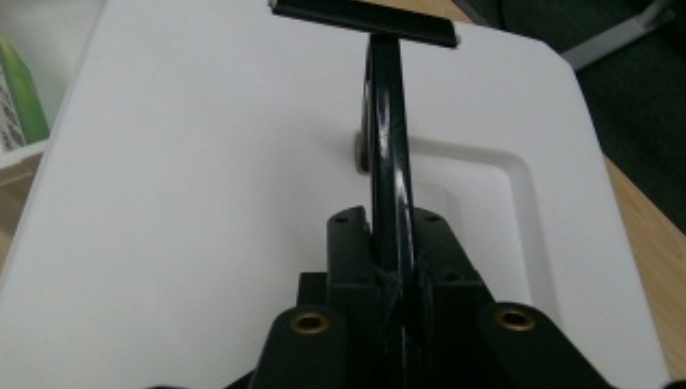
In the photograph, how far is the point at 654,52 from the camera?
150.5cm

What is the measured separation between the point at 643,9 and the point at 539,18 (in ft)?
1.330

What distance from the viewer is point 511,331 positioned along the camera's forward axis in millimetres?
67

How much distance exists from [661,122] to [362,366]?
162.6 cm

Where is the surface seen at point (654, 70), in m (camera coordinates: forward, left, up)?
(1.472, -0.972, 0.387)

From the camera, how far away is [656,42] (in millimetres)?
1527

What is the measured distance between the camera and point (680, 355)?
35.3cm

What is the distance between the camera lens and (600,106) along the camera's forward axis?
4.513ft

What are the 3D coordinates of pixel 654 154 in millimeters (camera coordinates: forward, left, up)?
(1331, -885, 113)

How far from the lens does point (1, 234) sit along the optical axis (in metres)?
0.312

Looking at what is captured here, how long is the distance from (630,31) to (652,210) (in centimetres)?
135.6

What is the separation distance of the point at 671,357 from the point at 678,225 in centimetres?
110.5

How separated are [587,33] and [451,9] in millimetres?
1279

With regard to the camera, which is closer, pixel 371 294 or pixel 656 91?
pixel 371 294

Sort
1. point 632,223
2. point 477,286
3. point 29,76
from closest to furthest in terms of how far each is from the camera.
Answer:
point 477,286 → point 29,76 → point 632,223

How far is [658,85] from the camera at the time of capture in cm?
144.9

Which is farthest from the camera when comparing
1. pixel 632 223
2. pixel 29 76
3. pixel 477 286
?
pixel 632 223

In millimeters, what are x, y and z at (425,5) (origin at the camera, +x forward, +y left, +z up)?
(467, -81, 185)

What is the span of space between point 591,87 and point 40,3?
1428 millimetres

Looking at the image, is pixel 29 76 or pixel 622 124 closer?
pixel 29 76

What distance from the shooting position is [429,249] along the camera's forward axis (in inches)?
3.45

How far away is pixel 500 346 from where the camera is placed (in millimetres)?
64

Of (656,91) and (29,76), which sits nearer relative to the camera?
(29,76)
